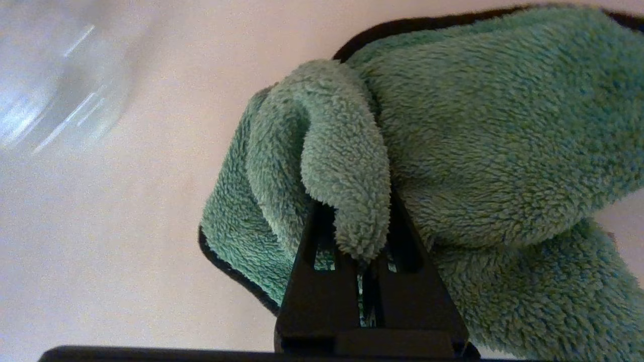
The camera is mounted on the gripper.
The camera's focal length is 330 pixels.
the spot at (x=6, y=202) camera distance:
23.2 centimeters
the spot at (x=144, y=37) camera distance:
19.2 centimeters
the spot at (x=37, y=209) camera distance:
22.6 centimeters
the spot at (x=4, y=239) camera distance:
23.6 centimeters
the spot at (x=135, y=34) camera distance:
19.3 centimeters
